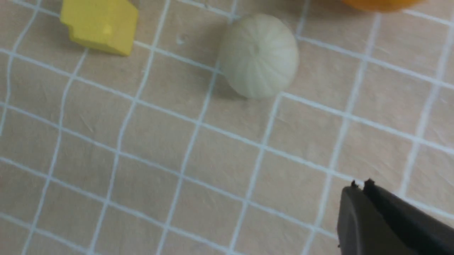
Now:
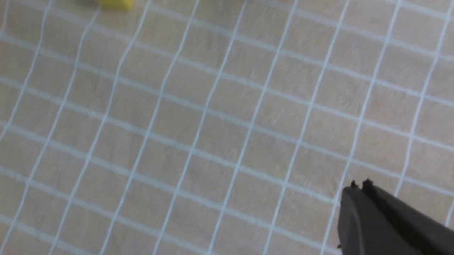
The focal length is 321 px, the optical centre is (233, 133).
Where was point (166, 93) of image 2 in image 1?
[189, 179]
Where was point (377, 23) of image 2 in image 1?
out of view
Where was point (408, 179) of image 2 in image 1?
out of view
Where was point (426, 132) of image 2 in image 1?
out of view
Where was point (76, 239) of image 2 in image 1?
out of view
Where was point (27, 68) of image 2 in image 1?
out of view
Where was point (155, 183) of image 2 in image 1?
out of view
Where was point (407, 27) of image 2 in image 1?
out of view
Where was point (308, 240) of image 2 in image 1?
out of view
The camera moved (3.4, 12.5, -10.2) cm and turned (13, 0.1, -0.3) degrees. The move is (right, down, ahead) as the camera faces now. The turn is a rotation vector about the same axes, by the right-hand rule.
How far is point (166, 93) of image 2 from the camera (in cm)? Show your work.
Match in image 1: (189, 179)
Lens distortion: small
Without the rotation = (189, 179) rotated by (-13, -0.1, 0.3) degrees = (185, 257)
Disparity in y = 257 - 93 = 164 px
Pixels from centre = 257 - 133 = 124 px
Depth = (focal length · move down - pixels from centre · move ahead) / disparity = (321 · 12.5 - 124 · (-10.2)) / 164 = (4012.5 - (-1264.8)) / 164 = 5277.3 / 164 = 32.2 cm
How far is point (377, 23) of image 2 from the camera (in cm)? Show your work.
Match in image 1: out of view, so can't triangulate
Depth ≈ 30.5 cm
